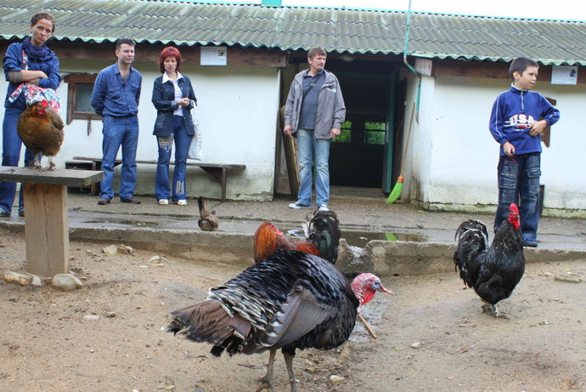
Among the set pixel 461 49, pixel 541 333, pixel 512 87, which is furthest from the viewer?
pixel 461 49

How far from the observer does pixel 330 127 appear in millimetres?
9402

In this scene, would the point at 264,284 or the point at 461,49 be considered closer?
the point at 264,284

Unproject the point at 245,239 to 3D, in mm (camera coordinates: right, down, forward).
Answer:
(-545, 500, 7195)

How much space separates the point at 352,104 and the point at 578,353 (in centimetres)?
1217

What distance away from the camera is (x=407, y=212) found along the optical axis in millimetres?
10793

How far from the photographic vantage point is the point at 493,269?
17.6ft

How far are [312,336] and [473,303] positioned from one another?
263cm

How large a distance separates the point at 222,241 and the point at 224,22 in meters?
6.71

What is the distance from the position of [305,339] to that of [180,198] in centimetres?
643

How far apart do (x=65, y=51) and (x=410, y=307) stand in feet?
26.0

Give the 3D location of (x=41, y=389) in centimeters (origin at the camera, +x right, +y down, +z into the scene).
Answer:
(-149, 115, 366)

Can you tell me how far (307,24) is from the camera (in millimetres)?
13113

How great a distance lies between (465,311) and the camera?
578 centimetres

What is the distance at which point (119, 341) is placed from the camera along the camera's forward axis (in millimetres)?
4476

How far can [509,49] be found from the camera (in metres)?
11.4

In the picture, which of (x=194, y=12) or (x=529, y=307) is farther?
(x=194, y=12)

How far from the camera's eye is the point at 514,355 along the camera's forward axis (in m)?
4.56

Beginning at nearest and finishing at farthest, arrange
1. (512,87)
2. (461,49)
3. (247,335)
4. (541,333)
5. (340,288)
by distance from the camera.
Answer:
1. (247,335)
2. (340,288)
3. (541,333)
4. (512,87)
5. (461,49)

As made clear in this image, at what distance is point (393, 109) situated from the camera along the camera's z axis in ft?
46.8

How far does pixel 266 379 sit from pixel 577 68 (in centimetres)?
906

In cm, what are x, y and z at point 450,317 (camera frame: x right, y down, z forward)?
(142, 110, 568)

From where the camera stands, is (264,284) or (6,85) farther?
(6,85)
